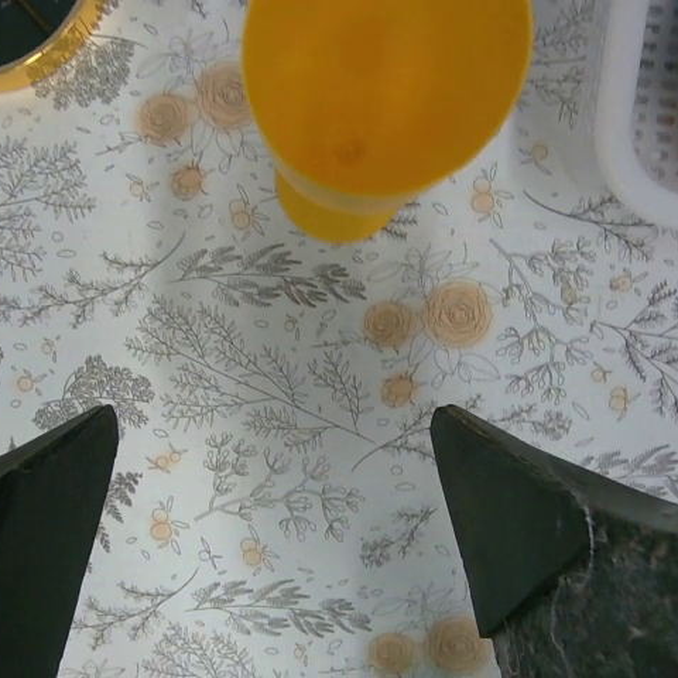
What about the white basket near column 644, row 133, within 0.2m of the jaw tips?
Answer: No
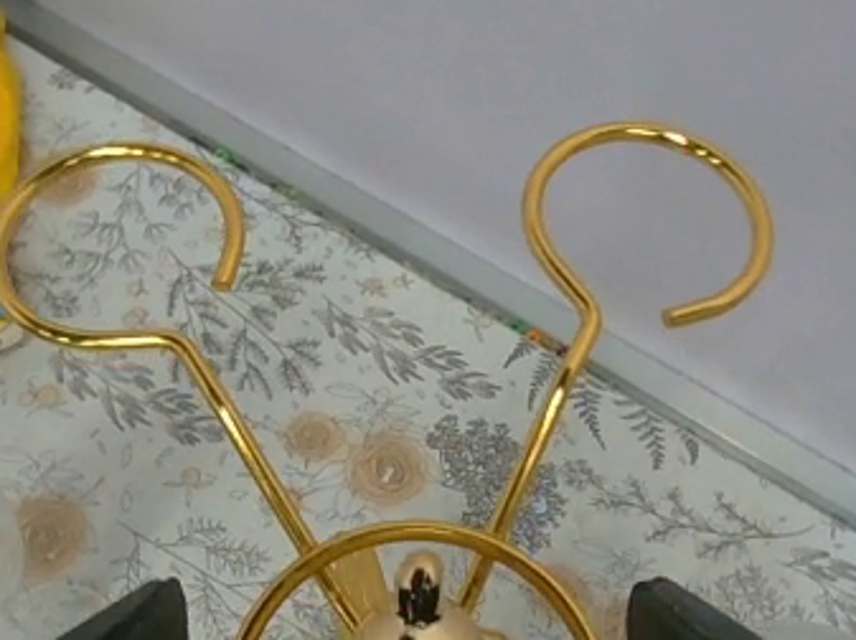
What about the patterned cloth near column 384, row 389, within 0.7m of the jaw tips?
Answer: Yes
